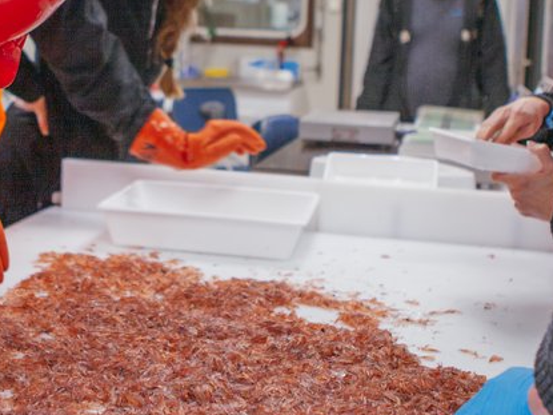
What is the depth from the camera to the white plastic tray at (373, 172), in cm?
292.2
